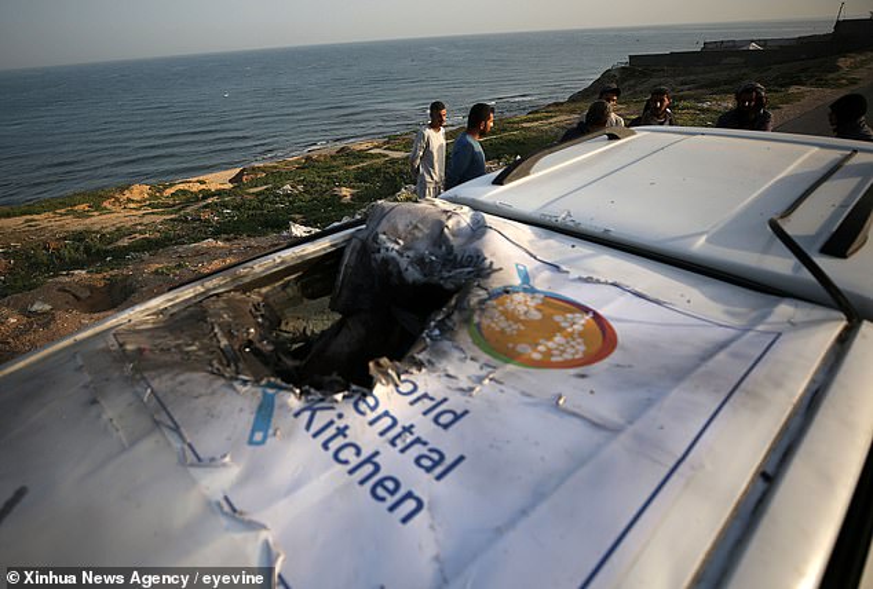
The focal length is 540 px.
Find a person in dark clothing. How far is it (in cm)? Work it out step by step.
Location: (470, 146)
Edge pixels: (452, 187), (485, 103)
Size in pixels = sqrt((485 - 452)^2 + (187 - 103)^2) = 90 px
True size ≈ 70.2 cm
Distance = focal length * true size / size in pixels = 540 * 70.2 / 90 = 421.2 cm
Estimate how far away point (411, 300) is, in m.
2.057
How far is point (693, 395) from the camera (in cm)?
135.5
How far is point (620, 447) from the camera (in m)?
1.269
